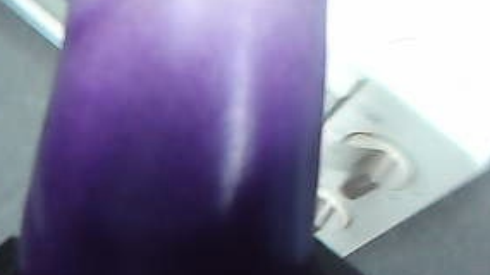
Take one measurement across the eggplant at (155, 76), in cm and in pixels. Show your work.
Physical size ≈ 3.2 cm
Edge pixels: (58, 72), (324, 85)
Size in pixels = √((324 - 58)² + (85 - 72)²) = 266 px
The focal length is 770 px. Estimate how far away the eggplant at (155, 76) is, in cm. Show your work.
Depth = focal length · physical size / size in pixels = 770 · 3.2 / 266 = 9.3 cm
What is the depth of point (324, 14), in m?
0.095
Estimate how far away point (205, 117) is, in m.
0.085
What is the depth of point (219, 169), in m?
0.085
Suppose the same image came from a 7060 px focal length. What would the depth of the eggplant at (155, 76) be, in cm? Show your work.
Depth = focal length · physical size / size in pixels = 7060 · 3.2 / 266 = 84.9 cm
